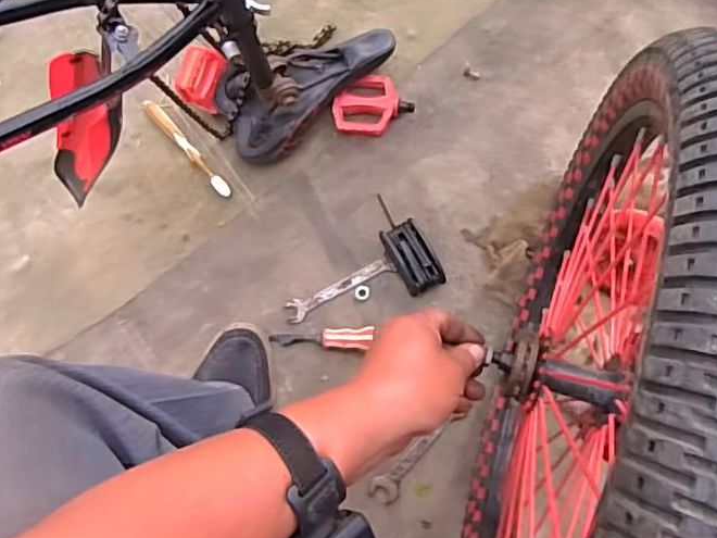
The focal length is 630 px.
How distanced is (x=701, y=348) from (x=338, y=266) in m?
0.549

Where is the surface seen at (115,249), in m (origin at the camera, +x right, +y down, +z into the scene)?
(-0.319, -0.026, 0.807)

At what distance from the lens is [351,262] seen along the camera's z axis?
2.527 feet

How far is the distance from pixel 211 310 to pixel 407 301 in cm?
24.4

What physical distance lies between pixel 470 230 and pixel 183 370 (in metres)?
0.389

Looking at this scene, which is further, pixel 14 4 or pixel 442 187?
pixel 442 187

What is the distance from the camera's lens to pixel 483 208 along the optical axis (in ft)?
2.501

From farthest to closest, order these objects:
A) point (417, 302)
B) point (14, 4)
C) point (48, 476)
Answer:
point (417, 302) → point (14, 4) → point (48, 476)

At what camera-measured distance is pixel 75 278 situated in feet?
2.644

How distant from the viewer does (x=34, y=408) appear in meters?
0.344

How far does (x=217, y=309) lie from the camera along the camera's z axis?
781mm

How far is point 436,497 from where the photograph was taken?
72.4 centimetres

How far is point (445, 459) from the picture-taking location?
0.731 m

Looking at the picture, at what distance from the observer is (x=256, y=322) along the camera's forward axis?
77.3 centimetres

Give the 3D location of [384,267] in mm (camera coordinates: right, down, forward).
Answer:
(29, -2, 764)

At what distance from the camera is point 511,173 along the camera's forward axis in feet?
2.510

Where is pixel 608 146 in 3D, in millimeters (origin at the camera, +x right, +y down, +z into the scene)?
(209, -103, 542)

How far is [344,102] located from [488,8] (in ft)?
0.700

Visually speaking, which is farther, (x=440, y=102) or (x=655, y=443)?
(x=440, y=102)

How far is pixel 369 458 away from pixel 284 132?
1.509 feet

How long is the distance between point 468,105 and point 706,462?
1.973 ft

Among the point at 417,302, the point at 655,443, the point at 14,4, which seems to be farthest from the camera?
the point at 417,302

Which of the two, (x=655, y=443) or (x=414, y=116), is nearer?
(x=655, y=443)
